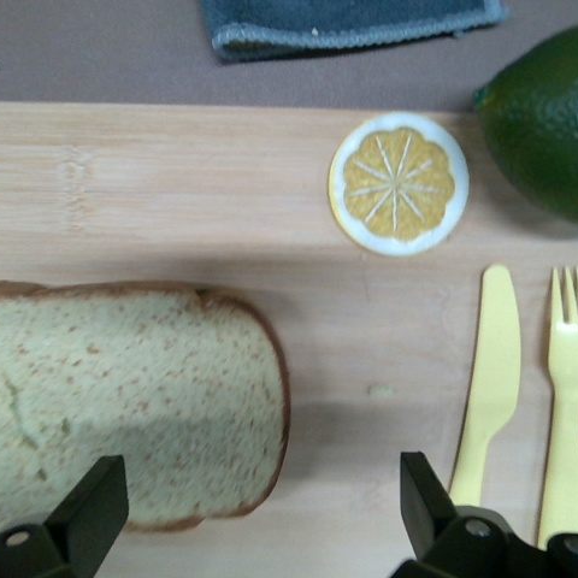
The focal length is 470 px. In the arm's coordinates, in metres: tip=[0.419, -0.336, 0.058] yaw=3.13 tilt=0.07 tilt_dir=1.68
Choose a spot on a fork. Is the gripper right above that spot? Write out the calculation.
Fork: pixel (573, 385)
Where the gripper would land: (268, 417)
Gap right in the image ~ 0.137 m
Gap up in the image ~ 0.008 m
Image right, in the arm's axes = (cos(yaw), sin(yaw)) = (cos(3.13), sin(3.13)) = (-1.000, 0.012)
Image up, in the arm's axes = (-sin(yaw), cos(yaw)) = (-0.012, -1.000)
Move = gap right * image right + gap up * image up = 0.137 * (-1.000, 0.012) + 0.008 * (-0.012, -1.000) = (-0.137, -0.006) m
New position = tip + move = (0.419, -0.336) + (-0.137, -0.006) = (0.282, -0.342) m
Length of the move = sqrt((-0.137)**2 + (-0.006)**2) = 0.137 m
Lined up (within 0.02 m)? 0.137 >= 0.02, so no
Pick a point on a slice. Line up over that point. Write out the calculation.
Slice: pixel (111, 402)
Where the gripper would land: (268, 417)
Gap right in the image ~ -0.066 m
Gap up in the image ~ 0.007 m
Image right, in the arm's axes = (cos(yaw), sin(yaw)) = (cos(3.13), sin(3.13)) = (-1.000, 0.012)
Image up, in the arm's axes = (-sin(yaw), cos(yaw)) = (-0.012, -1.000)
Move = gap right * image right + gap up * image up = -0.066 * (-1.000, 0.012) + 0.007 * (-0.012, -1.000) = (0.066, -0.008) m
New position = tip + move = (0.419, -0.336) + (0.066, -0.008) = (0.485, -0.344) m
Length of the move = sqrt(0.066**2 + (-0.008)**2) = 0.066 m
Lined up before the move (within 0.02 m)? 0.066 >= 0.02, so no
